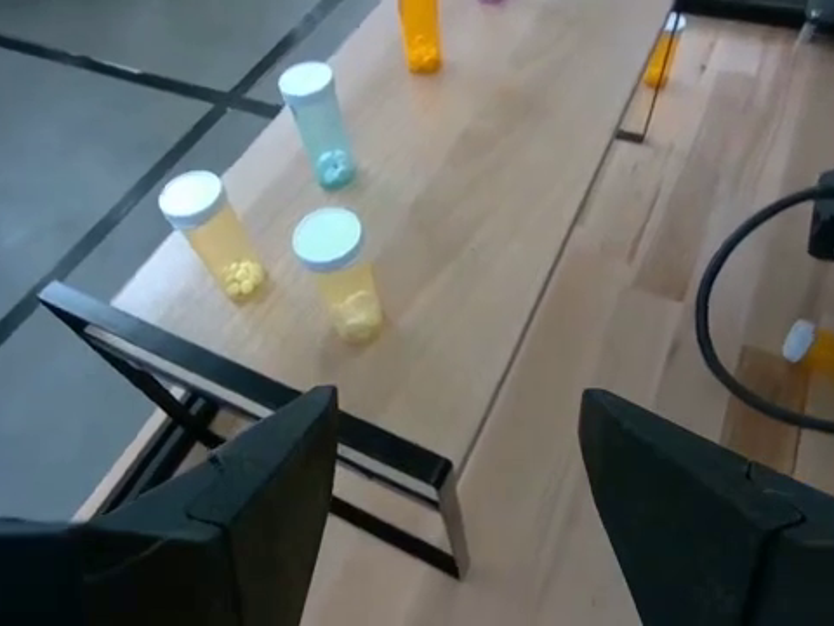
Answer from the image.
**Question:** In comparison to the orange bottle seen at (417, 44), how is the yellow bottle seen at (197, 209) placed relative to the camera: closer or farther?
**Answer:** closer

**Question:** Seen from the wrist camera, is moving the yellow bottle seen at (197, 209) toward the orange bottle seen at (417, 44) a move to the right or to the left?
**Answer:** right

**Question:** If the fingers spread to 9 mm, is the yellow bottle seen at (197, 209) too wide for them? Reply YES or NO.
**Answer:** YES

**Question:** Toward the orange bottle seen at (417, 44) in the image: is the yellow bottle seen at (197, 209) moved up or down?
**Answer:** up

